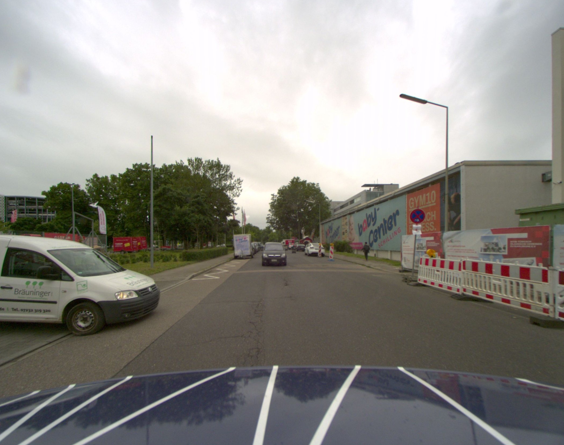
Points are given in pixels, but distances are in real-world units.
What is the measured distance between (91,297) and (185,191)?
4157 centimetres

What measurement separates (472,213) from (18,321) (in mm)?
22899

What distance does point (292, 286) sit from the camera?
9.08 m

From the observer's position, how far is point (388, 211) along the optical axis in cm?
2993

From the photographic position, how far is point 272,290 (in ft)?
27.3

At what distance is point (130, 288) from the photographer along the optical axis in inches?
196

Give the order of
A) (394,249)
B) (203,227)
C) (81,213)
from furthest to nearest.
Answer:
1. (81,213)
2. (203,227)
3. (394,249)

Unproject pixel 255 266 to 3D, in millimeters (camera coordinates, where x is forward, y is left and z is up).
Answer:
(16688, 1876, -3123)

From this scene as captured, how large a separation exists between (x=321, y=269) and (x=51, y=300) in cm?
1271

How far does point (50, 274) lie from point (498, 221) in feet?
79.1

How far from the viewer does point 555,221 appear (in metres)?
7.85

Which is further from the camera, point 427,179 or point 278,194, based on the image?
point 278,194

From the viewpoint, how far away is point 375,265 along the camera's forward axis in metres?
17.2

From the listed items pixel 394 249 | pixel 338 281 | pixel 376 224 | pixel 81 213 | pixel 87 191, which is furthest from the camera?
pixel 87 191

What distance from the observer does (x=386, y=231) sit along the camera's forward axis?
30105 mm

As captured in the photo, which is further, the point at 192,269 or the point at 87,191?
the point at 87,191

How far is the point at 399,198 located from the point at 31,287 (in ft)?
96.2

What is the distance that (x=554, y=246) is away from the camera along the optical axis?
6.30m

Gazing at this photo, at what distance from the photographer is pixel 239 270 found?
598 inches

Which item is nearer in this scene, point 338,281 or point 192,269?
point 338,281

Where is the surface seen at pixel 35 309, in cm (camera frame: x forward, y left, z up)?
(409, 438, -154)

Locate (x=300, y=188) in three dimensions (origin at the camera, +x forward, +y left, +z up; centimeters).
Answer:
(7438, -537, 990)

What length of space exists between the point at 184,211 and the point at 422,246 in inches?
1330
